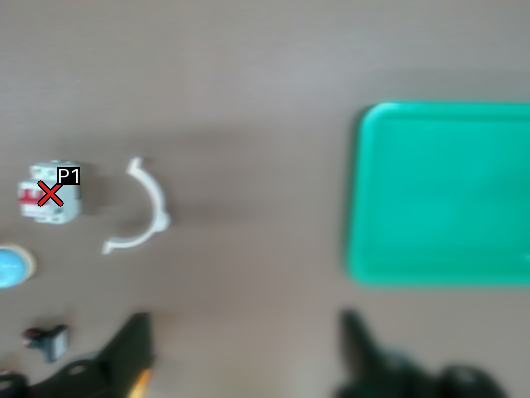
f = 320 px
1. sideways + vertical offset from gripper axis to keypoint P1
10.2 inches to the left, 1.6 inches up
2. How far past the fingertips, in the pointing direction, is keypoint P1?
9.5 inches
